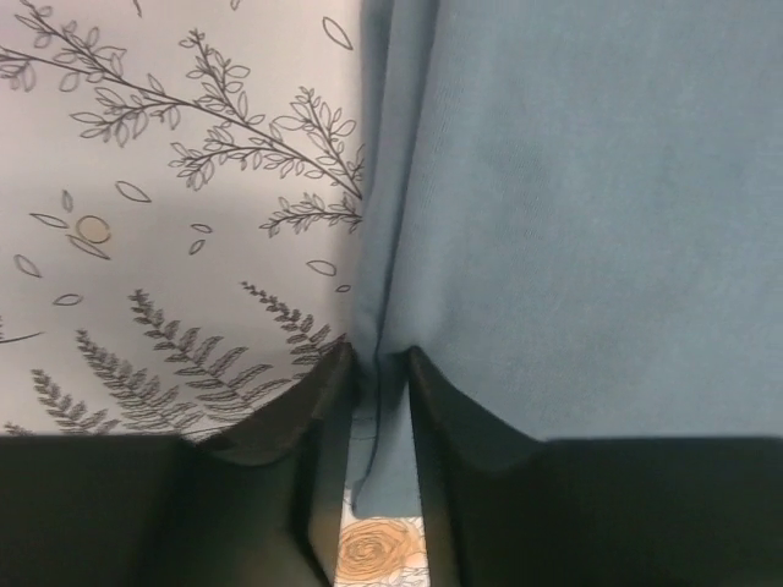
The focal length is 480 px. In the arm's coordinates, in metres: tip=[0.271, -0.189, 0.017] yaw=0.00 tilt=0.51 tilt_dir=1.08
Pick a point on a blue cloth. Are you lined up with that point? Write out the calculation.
Blue cloth: pixel (575, 208)
Spot straight below the gripper: (377, 355)
Gap right in the picture ~ 0.051 m
Gap up in the picture ~ 0.047 m
Picture right, in the arm's axes = (cos(yaw), sin(yaw)) = (cos(0.00), sin(0.00)) = (1.000, 0.000)
Picture up, in the arm's axes = (-sin(yaw), cos(yaw)) = (0.000, 1.000)
Move = gap right * picture right + gap up * picture up = 0.051 * (1.000, 0.000) + 0.047 * (0.000, 1.000) = (0.051, 0.047) m
New position = tip + move = (0.271, -0.189) + (0.051, 0.047) = (0.322, -0.142) m
Length of the move = sqrt(0.051**2 + 0.047**2) = 0.069 m
Lined up (within 0.02 m)? 0.069 >= 0.02, so no
